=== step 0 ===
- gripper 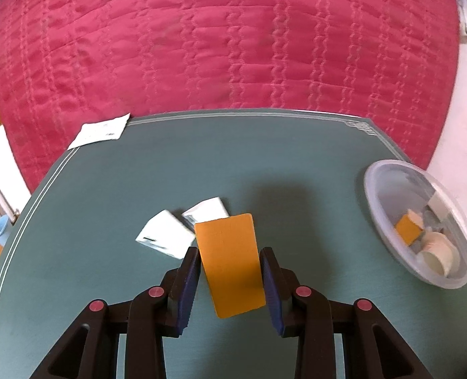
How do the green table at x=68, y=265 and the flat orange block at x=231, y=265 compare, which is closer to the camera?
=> The flat orange block sits closer.
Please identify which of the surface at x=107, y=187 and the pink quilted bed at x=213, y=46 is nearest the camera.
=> Pretty sure it's the surface at x=107, y=187.
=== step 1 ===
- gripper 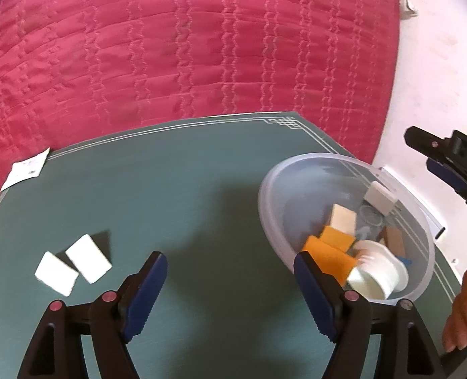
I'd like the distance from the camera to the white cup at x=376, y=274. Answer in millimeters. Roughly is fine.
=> I'd estimate 117 mm.
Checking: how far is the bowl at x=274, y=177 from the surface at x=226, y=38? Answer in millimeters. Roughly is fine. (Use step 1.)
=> About 353 mm.
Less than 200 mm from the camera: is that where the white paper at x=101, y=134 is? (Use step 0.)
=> No
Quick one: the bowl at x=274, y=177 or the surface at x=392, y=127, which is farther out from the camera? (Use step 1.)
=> The surface at x=392, y=127 is further.
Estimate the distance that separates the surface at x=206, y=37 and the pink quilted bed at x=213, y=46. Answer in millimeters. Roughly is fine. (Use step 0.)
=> Estimated: 30 mm.
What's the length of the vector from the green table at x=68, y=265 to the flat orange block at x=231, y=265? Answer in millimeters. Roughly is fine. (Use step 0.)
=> I'd say 204 mm.
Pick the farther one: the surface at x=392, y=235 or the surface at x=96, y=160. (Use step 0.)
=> The surface at x=96, y=160 is the more distant one.
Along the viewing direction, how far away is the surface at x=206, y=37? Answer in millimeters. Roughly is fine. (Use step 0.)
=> Around 356 mm.
